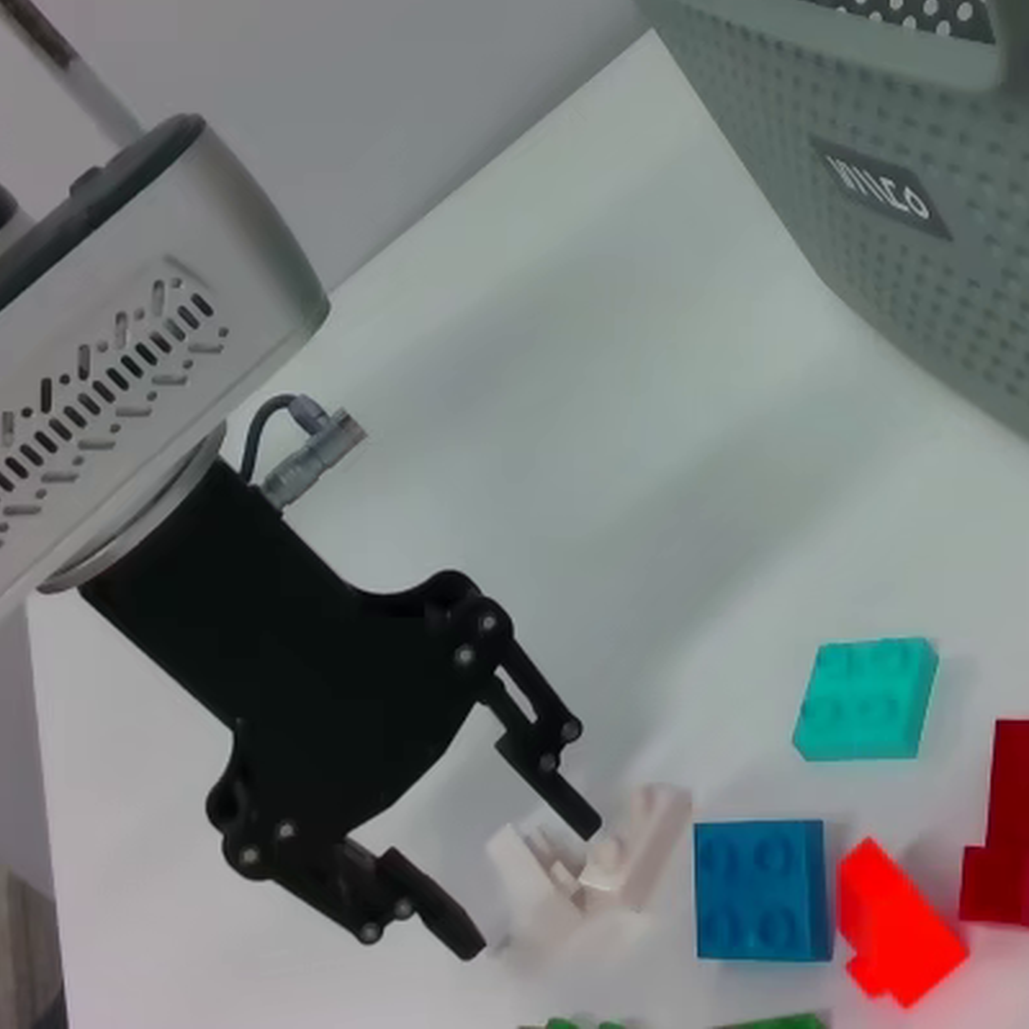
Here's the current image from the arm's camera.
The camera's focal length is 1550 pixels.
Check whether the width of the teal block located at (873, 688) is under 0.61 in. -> Nope.
